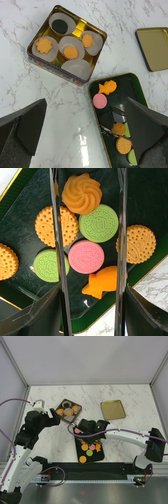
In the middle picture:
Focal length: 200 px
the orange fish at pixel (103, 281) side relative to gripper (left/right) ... Right.
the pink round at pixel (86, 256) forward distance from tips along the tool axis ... 8 cm.
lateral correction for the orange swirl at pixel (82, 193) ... 1 cm to the left.
